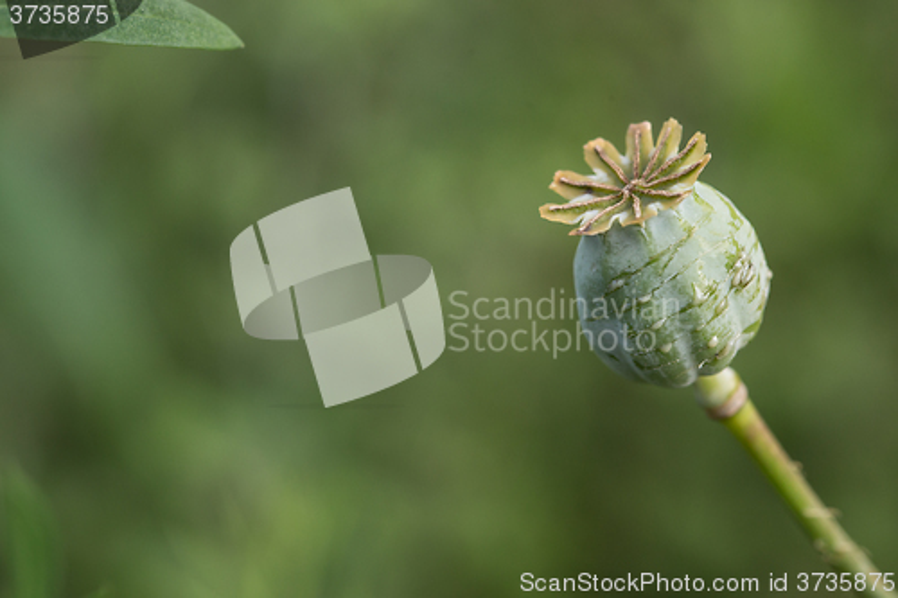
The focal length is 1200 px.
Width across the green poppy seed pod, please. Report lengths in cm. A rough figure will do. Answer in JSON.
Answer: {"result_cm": 3}
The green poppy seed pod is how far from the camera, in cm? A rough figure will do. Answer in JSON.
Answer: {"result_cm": 21}
